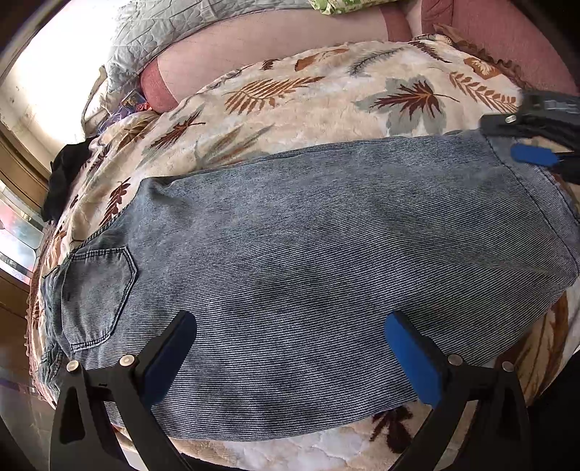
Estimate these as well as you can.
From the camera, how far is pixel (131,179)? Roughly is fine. The distance between the camera and pixel (131,179) comes out to 29 cm.
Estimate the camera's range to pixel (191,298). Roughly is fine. Pixel (191,298) is at a depth of 13 cm.
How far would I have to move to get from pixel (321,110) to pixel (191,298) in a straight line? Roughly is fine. The distance separating pixel (321,110) and pixel (191,298) is roughly 24 cm.
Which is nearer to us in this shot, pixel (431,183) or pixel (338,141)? Depth-wise, of pixel (431,183) and pixel (338,141), the nearer is pixel (431,183).
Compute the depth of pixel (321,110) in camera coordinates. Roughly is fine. From the look of it, pixel (321,110) is 22 cm from the camera.
